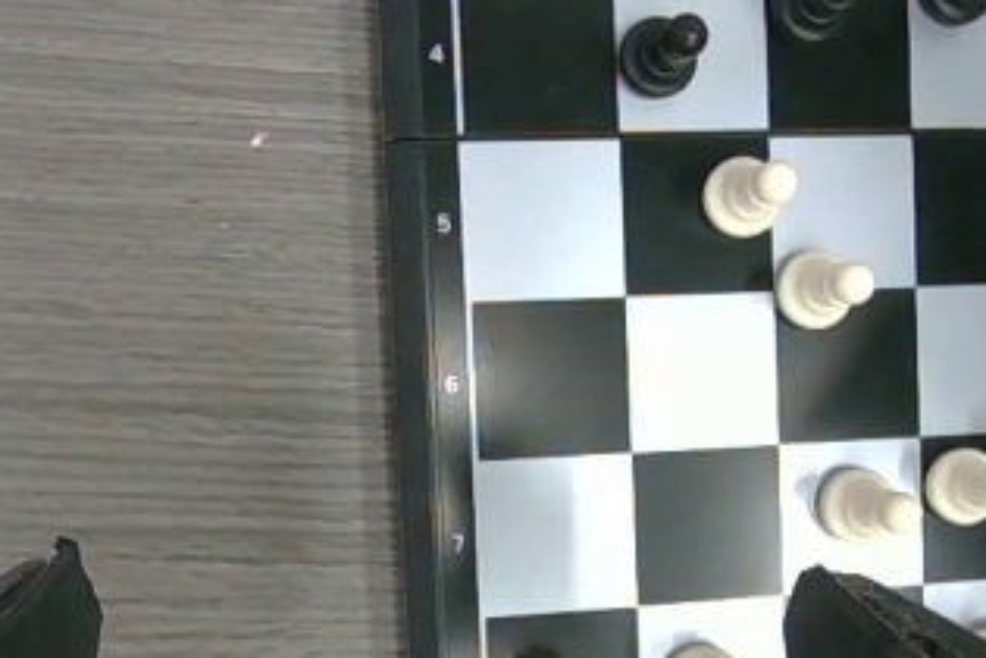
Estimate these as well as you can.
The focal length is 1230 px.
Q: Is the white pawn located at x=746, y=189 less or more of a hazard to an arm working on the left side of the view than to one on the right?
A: less
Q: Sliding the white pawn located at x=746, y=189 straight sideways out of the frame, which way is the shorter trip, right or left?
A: right
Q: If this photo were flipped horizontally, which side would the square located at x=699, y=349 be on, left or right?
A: left
